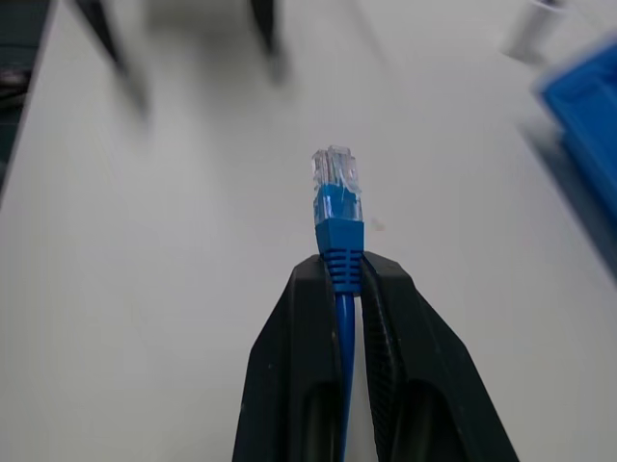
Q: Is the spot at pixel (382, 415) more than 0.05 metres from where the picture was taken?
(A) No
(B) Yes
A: (B) Yes
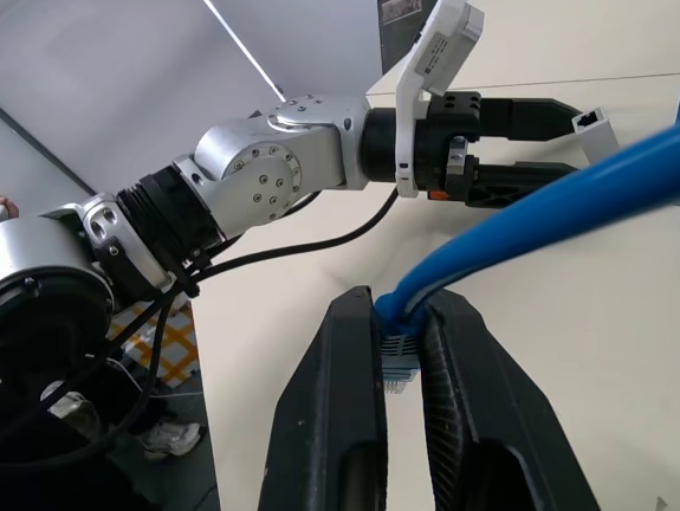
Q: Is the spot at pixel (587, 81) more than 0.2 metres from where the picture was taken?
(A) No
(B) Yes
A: (B) Yes
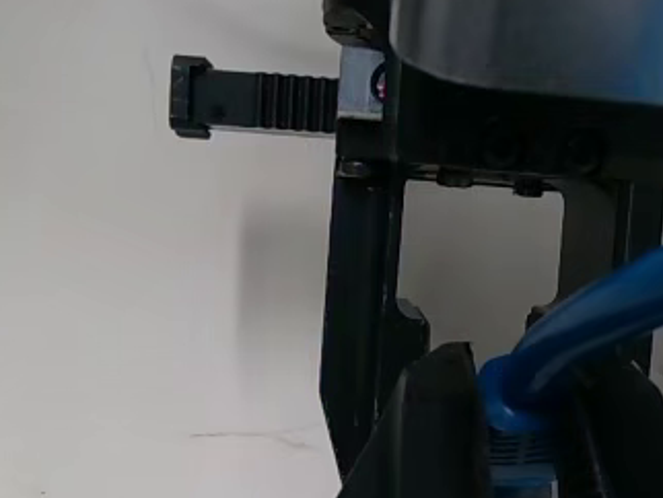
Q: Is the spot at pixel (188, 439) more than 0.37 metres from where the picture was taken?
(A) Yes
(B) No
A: (B) No
